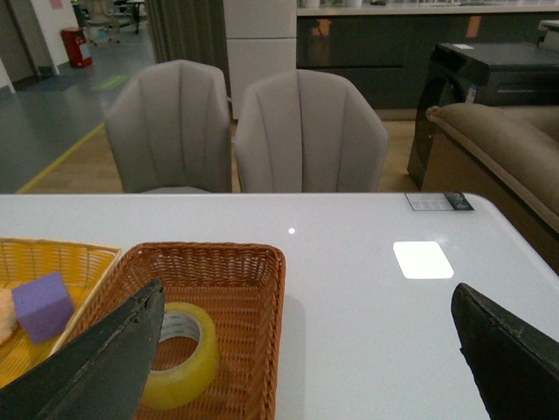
Question: Measure how far the tape sits above or below the gripper's centerline in the wrist view.
Answer: 0.267 m down

Question: how much left or right till im lined up with the tape
Answer: 0.121 m left

Question: Camera distance of the tape?
Answer: approximately 0.359 m

